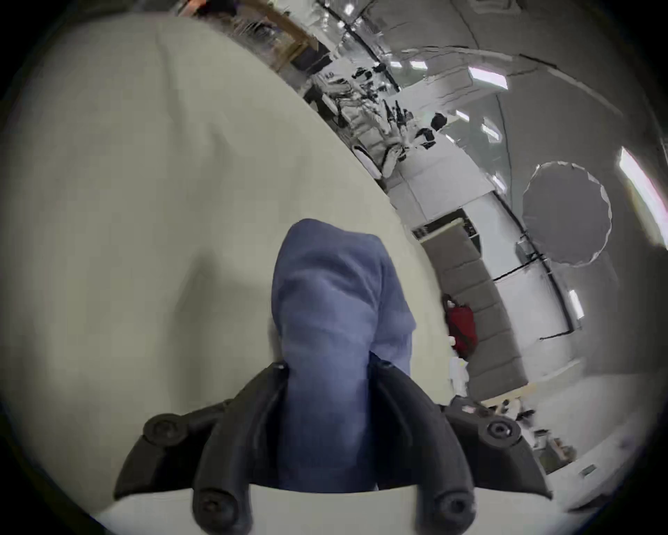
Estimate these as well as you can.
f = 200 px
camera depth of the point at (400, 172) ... 320.5 cm.
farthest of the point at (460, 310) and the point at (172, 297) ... The point at (460, 310).
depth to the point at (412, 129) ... 197.8 cm.
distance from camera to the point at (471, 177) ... 232.7 cm.
